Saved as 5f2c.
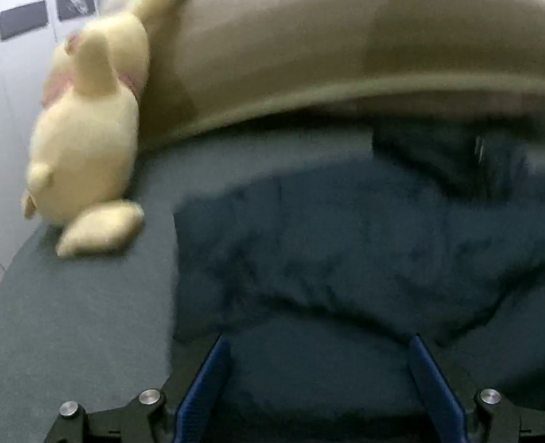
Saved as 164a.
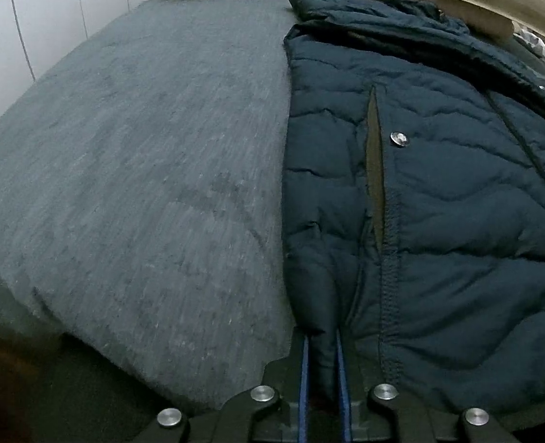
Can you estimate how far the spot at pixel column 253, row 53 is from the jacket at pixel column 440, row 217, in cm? 25
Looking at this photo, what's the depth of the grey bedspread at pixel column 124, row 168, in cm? 18
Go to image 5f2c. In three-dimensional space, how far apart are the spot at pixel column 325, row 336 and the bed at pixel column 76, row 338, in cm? 21
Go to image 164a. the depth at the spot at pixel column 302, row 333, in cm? 11
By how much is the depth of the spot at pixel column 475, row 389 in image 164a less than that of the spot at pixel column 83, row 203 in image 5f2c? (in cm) 21
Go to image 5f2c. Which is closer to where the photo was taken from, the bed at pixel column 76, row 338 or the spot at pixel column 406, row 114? bed at pixel column 76, row 338
